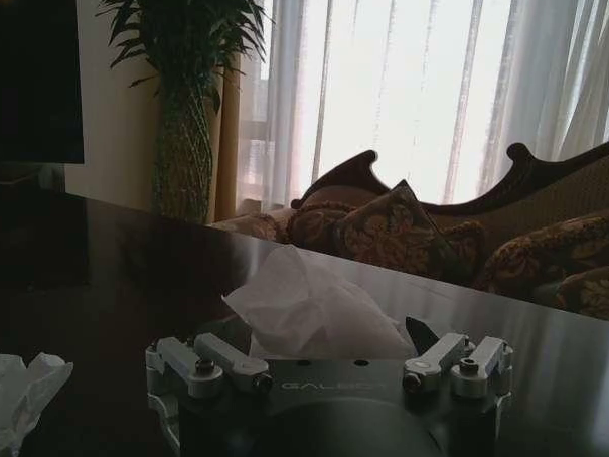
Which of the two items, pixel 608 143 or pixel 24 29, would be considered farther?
pixel 24 29

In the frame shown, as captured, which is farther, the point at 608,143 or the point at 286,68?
the point at 286,68

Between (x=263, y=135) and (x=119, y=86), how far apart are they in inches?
36.82

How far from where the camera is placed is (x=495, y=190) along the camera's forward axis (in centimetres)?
144.2

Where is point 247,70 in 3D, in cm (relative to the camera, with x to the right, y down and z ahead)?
(-37.6, -103.1, 257.8)

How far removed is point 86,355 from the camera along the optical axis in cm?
20.1

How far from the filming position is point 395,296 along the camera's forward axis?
31.8cm

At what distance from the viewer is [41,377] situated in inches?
6.01

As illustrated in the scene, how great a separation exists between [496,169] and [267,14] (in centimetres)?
161.0

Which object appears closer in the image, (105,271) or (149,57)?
(105,271)

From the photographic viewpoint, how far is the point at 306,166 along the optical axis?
245.5cm

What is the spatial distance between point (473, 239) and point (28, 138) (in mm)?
2095

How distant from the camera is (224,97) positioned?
2532 mm

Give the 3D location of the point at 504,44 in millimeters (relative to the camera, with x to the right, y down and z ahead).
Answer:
(945, -869, 1857)

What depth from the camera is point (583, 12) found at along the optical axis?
170.9cm

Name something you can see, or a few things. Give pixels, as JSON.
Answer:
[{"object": "white paper wad", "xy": [314, 312]}]

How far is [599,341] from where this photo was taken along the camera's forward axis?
266mm

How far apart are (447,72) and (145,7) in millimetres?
1466
